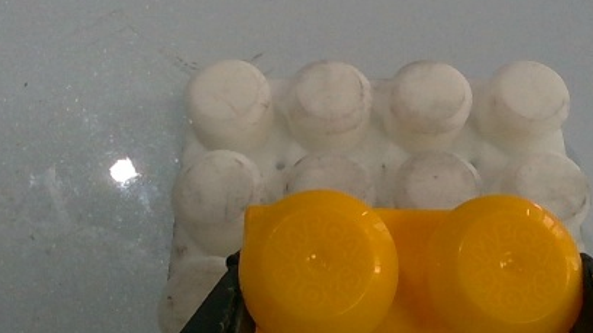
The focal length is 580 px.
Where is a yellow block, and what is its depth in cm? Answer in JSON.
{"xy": [356, 288], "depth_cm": 8.6}
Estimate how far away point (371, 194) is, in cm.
16.4
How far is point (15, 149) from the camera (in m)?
0.20
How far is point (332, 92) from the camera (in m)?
0.18
